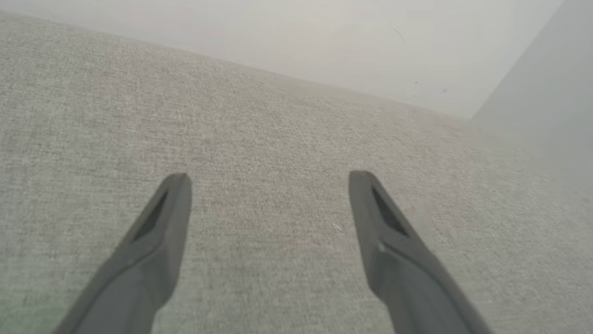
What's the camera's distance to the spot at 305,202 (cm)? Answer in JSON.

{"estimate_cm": 19.4}

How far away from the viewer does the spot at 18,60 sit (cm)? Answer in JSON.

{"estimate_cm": 20.1}

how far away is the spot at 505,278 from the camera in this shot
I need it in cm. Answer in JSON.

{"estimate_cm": 20.8}

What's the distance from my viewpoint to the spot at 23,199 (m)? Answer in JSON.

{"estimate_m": 0.142}

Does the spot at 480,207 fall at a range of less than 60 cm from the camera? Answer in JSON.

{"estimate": true}

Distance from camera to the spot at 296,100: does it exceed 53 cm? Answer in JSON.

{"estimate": false}

